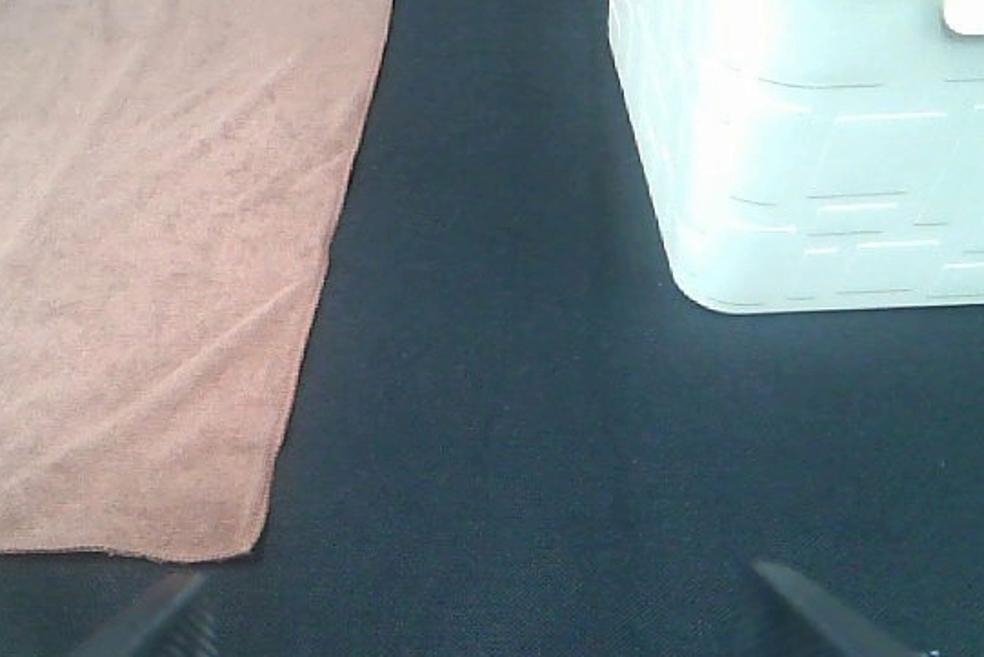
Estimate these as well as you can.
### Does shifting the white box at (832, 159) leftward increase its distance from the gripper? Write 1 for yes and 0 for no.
0

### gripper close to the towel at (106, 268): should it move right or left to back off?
right

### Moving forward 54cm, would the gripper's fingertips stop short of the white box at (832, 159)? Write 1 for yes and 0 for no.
0

